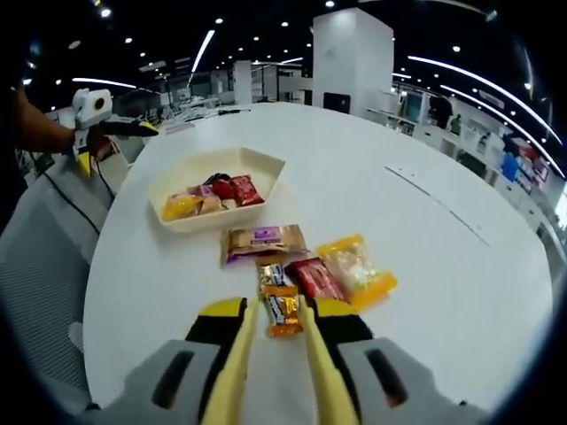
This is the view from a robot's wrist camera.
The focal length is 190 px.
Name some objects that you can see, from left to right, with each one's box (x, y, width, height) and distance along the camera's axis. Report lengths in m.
- cream plastic tray: [148, 148, 137, 85], 0.303 m
- yellow clear snack packet: [161, 193, 42, 28], 0.191 m
- red snack packet: [212, 180, 22, 20], 0.240 m
- brown purple snack packet: [221, 225, 86, 39], 0.173 m
- red snack packet: [230, 174, 34, 32], 0.234 m
- white square pillar: [234, 60, 18, 44], 5.110 m
- red snack packet: [284, 258, 62, 43], 0.150 m
- yellow clear snack packet: [316, 235, 81, 77], 0.136 m

